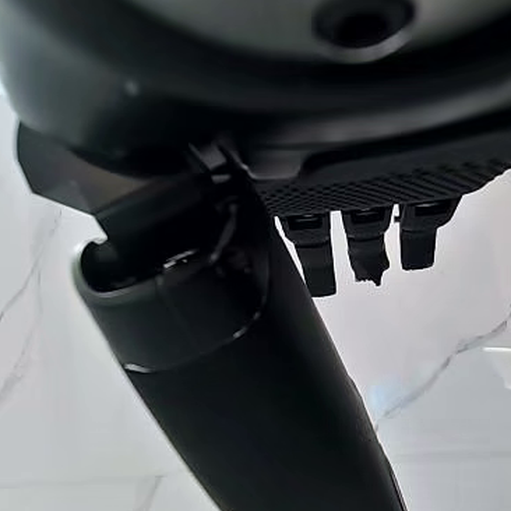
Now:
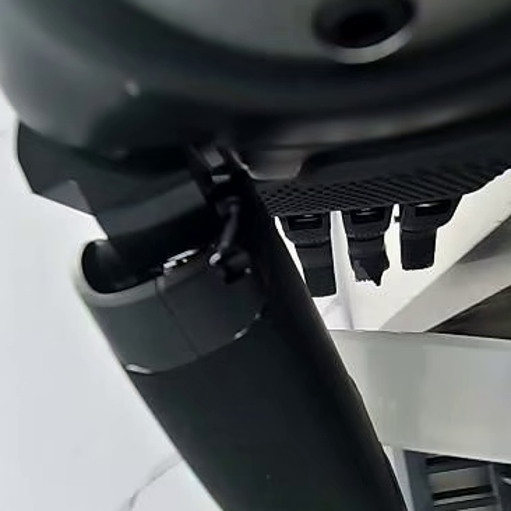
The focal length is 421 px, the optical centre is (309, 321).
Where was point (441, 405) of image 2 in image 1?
out of view
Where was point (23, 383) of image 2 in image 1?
hidden
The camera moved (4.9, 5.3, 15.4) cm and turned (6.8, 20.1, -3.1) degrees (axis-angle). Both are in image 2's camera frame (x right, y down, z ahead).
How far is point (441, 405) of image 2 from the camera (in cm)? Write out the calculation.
In image 1: out of view, so can't triangulate
Depth by eye ≈ 9.8 cm
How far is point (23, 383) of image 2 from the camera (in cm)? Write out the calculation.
In image 1: hidden, so can't triangulate
Depth by eye ≈ 47.0 cm
